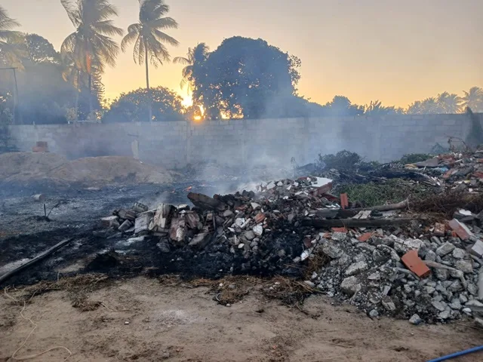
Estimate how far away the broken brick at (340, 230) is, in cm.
535.0
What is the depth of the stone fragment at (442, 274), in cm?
388.9
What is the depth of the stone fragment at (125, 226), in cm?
716.4
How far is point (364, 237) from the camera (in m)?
4.87
